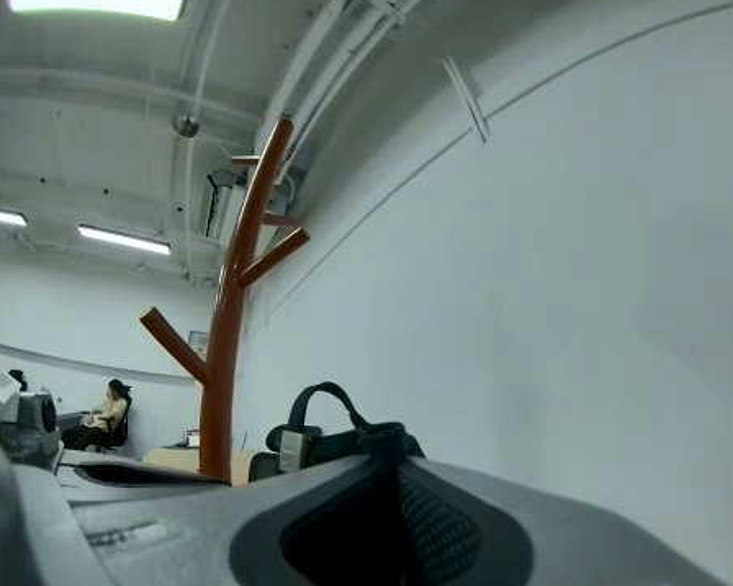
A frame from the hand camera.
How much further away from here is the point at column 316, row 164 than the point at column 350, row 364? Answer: I'd say 119 centimetres.
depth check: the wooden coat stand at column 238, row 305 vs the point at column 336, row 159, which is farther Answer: That's the point at column 336, row 159.
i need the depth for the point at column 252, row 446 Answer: It's roughly 240 centimetres from the lens.
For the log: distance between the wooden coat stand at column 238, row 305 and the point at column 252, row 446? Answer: About 298 centimetres.
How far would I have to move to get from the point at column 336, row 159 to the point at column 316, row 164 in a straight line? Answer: Around 25 centimetres, point to point.
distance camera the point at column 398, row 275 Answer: 91 centimetres, roughly.
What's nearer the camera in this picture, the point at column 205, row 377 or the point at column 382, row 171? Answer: The point at column 205, row 377 is closest.
